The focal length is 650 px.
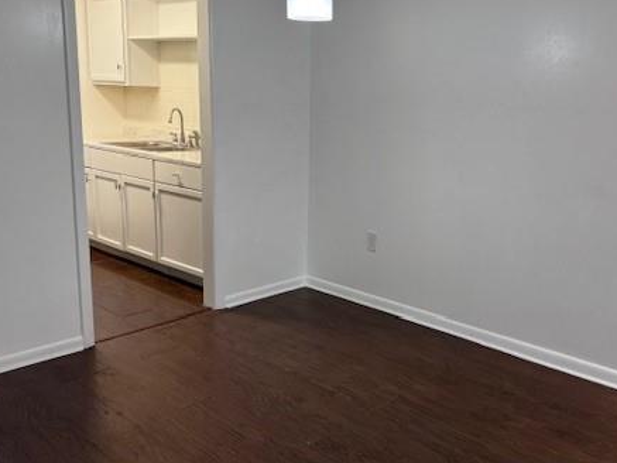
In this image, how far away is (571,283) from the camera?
3.26 m

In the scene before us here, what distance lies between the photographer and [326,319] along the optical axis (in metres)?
4.08

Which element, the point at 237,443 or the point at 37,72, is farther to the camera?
the point at 37,72

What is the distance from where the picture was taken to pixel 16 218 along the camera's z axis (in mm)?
3284

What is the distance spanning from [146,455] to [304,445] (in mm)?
617

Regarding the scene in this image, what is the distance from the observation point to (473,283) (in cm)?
370

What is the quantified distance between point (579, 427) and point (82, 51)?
503 centimetres

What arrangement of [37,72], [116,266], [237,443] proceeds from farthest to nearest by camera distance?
[116,266] > [37,72] > [237,443]

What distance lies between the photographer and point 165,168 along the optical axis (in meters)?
4.60

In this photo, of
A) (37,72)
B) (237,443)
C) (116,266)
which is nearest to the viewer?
(237,443)

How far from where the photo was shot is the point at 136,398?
3092mm

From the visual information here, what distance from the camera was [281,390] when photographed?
10.4 ft

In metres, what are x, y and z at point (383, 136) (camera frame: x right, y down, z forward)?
(0.47, -0.59, 4.03)

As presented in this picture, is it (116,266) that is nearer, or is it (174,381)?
(174,381)

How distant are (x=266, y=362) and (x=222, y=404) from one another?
48 cm

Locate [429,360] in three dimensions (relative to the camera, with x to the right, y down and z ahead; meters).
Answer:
(0.65, 0.69, 3.47)

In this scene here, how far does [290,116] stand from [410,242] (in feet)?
3.89

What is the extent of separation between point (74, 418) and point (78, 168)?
1.25 m

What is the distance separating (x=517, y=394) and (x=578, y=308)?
567mm

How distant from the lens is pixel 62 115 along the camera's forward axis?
335 cm

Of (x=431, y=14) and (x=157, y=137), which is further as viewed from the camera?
(x=157, y=137)

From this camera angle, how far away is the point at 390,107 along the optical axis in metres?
3.96

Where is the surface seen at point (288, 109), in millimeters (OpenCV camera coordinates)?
(-128, -814, 4357)
